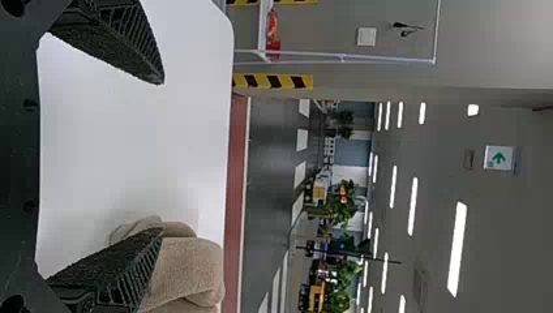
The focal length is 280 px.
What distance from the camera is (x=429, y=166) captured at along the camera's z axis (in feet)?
17.263

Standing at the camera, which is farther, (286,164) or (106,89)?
(286,164)

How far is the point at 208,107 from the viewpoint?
52.7 cm

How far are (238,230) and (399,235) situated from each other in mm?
5298

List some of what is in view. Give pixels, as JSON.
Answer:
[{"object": "towel", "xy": [185, 268]}]

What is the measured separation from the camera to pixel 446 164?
173.46 inches

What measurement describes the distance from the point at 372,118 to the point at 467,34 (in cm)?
1120.0

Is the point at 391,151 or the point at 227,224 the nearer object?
the point at 227,224

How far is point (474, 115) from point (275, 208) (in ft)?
10.753

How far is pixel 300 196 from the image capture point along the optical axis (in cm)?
823.7

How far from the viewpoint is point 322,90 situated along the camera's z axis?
2.279 meters

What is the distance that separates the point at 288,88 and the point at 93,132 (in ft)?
6.551

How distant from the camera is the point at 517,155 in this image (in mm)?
2669

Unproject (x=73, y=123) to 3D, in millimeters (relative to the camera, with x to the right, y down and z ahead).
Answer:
(-195, -31, 269)

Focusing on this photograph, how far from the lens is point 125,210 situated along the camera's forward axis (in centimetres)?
34.3

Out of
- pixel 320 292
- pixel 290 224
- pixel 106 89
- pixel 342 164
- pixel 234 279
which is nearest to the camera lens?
pixel 106 89

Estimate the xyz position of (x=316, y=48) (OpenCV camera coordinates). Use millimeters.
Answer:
(297, -798, 2111)

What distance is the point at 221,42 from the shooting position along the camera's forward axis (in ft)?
1.810
